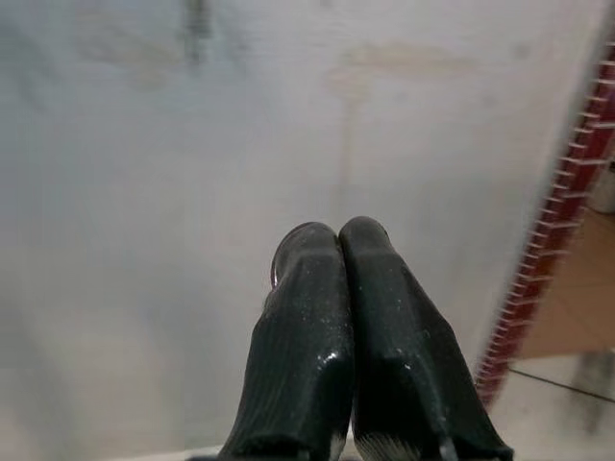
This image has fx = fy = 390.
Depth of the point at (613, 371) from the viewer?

Roughly 102.7 centimeters from the viewpoint.

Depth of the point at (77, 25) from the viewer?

Roughly 39.4 centimeters from the viewpoint.

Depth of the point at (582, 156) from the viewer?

Roughly 51.0 centimeters from the viewpoint.

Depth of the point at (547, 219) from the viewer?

Roughly 56.5 centimeters from the viewpoint.

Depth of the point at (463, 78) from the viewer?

Roughly 47.1 centimeters from the viewpoint.

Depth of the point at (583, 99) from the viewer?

Roughly 48.7 centimeters from the viewpoint.

